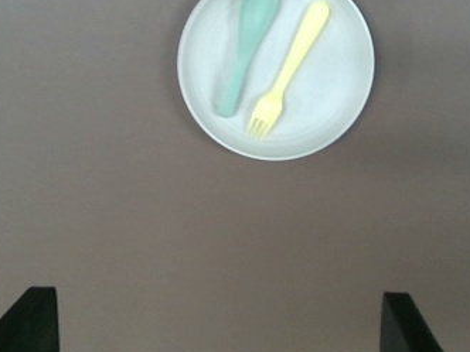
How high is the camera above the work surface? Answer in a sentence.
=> It's 58.0 cm up.
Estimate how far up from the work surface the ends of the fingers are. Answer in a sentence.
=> I'd estimate 43.4 cm.
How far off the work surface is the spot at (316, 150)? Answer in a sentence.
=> Its height is 2.1 cm.
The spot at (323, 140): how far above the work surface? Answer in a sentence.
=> Its height is 1.6 cm.
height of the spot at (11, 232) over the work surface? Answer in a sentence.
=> It's 0.0 cm up.
